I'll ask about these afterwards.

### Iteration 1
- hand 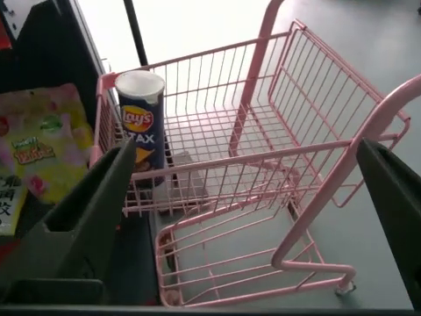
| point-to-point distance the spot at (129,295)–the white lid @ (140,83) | 726 mm |
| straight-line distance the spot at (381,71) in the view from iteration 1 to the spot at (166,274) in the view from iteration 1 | 2043 mm |

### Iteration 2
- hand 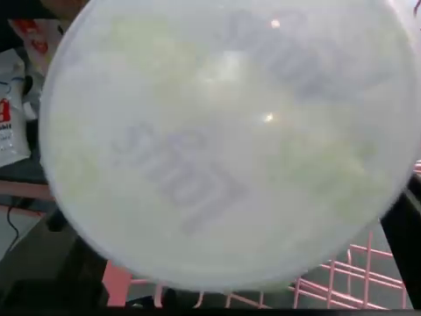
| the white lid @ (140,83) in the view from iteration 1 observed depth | 406 mm |
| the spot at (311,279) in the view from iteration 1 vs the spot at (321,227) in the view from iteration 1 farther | the spot at (321,227) in the view from iteration 1 |

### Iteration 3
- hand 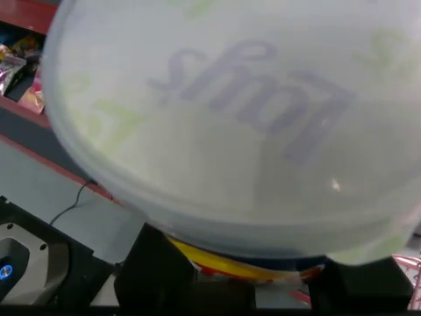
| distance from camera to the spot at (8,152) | 1423 mm |
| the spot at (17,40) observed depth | 1080 mm |
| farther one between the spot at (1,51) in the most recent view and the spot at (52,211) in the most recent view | the spot at (52,211) in the most recent view |

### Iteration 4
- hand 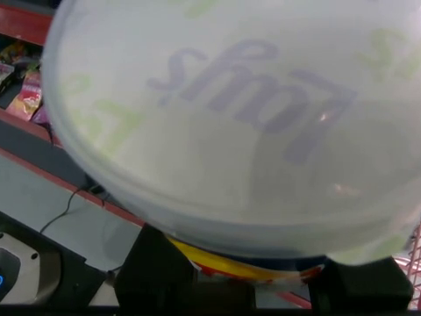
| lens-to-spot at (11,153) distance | 1352 mm |
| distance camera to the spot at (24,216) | 1249 mm |
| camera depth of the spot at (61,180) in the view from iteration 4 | 1250 mm |
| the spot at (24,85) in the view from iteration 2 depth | 547 mm |

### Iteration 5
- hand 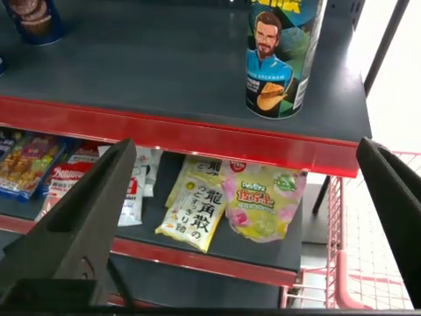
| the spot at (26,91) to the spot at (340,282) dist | 485 mm |
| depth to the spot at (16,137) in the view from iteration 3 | 1398 mm |
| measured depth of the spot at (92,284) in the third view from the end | 332 mm |

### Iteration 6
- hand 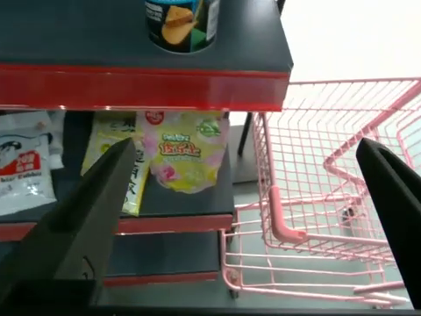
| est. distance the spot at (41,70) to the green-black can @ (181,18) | 127 mm |
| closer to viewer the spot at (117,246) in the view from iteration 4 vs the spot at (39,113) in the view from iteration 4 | the spot at (39,113) in the view from iteration 4 |
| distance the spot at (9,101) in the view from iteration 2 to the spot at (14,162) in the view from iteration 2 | 110 mm |
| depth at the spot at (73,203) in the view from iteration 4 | 1277 mm |
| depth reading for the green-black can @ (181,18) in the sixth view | 233 mm |
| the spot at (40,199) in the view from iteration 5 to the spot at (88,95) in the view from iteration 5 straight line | 530 mm |
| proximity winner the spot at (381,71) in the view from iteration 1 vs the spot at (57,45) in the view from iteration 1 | the spot at (57,45) in the view from iteration 1 |
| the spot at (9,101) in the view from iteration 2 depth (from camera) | 533 mm |
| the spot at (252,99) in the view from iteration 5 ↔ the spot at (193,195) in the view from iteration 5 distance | 444 mm |
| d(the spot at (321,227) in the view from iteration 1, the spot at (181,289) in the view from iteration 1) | 599 mm |
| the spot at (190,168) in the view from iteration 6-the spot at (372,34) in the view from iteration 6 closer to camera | the spot at (190,168) in the view from iteration 6 |
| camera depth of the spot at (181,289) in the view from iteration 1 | 951 mm |
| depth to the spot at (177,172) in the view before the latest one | 787 mm |
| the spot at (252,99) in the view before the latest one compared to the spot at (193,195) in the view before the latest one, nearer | the spot at (252,99) in the view before the latest one |
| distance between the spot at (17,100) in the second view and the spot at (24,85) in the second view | 34 mm |
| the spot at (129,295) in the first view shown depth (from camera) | 886 mm |
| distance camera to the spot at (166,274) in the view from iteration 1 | 942 mm |
